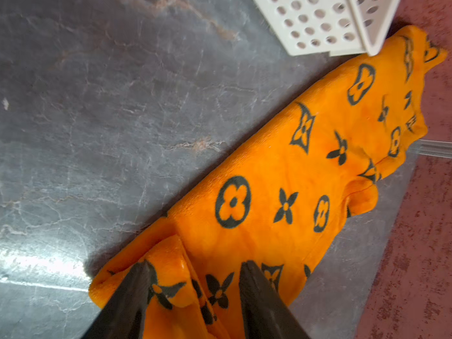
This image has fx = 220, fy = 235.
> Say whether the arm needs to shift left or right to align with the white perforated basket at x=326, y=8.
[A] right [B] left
[A] right
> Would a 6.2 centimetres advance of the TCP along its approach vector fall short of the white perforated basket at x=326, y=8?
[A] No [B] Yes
[B] Yes
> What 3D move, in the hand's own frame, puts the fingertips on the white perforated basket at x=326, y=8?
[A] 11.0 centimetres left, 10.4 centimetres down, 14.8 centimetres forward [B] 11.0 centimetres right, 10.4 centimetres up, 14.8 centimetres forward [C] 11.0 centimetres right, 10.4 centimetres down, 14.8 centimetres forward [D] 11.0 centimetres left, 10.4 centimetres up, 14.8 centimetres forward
[B] 11.0 centimetres right, 10.4 centimetres up, 14.8 centimetres forward
